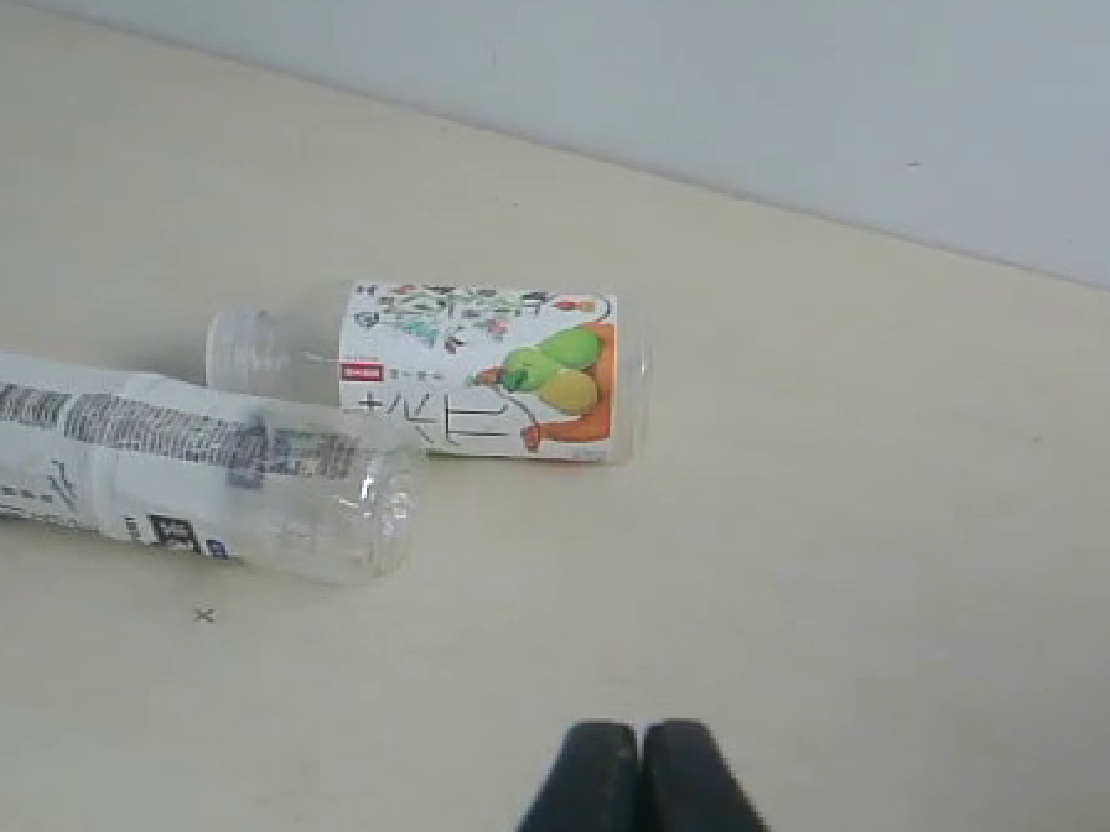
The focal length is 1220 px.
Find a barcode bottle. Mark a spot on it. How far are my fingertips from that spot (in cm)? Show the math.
Where the fingertips would meet: pixel (647, 813), depth ≈ 12.0 cm
Barcode bottle: pixel (149, 459), depth ≈ 43.3 cm
Ahead = object depth - fingertip depth = 43.3 - 12.0 = 31.3 cm
Right of the fingertips ≈ -17.2 cm
Down from the fingertips ≈ -3.8 cm
Distance = √(ahead² + right² + down²) = √(31.3² + (-17.2)² + (-3.8)²) = 35.9 cm
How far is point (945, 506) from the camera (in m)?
0.526
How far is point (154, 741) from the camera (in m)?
0.416
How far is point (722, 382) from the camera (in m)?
0.575
